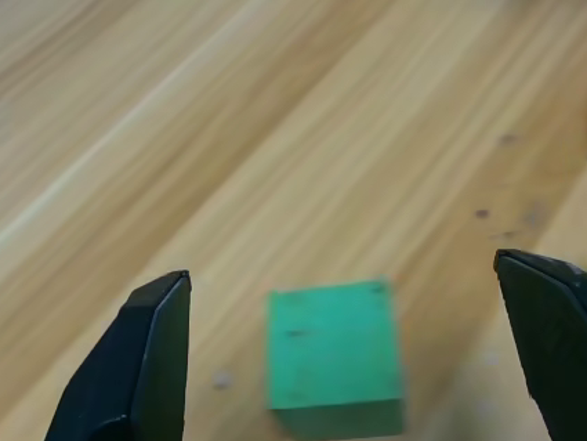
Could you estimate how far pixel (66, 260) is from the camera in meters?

0.256m.

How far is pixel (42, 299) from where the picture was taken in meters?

0.246m.

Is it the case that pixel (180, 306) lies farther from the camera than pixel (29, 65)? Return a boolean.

False

